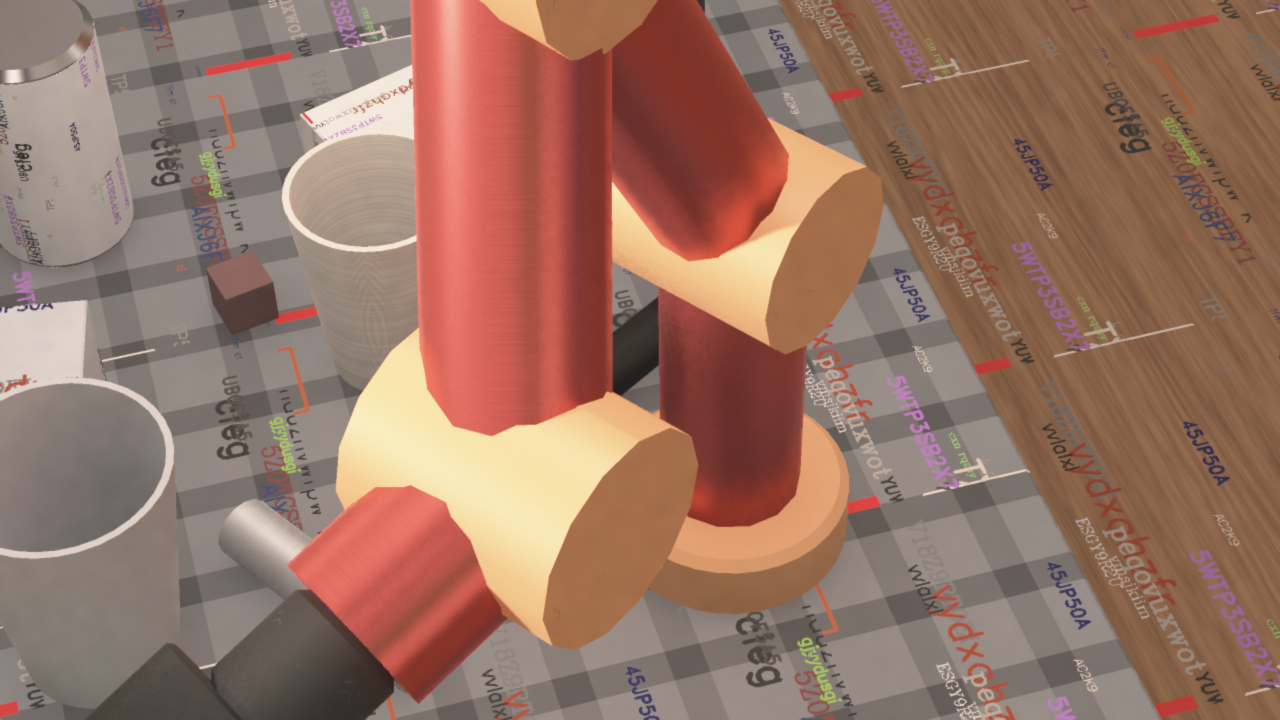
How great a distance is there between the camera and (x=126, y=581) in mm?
968

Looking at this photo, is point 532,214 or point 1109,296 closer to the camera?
point 532,214

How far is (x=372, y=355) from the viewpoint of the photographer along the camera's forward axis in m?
1.122

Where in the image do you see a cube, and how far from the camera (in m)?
(242, 293), 1.158 m

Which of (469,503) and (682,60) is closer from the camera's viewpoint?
(469,503)

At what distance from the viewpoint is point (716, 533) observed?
3.420ft

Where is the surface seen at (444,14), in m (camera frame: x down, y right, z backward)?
(-0.098, -0.056, -0.720)

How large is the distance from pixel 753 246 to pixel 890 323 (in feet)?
0.898

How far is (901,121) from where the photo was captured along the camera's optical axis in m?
2.230

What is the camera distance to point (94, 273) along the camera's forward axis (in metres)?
1.202

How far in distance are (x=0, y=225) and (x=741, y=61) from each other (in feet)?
1.252

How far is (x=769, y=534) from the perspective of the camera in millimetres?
1042

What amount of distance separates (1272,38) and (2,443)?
5.170ft

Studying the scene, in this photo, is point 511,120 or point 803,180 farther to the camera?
point 803,180

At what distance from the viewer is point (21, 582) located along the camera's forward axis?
0.951m

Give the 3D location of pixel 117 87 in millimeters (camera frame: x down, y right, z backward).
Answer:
(-140, -268, -1295)

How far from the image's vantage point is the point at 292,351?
1165 millimetres

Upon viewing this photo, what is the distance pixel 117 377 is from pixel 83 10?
16.7cm
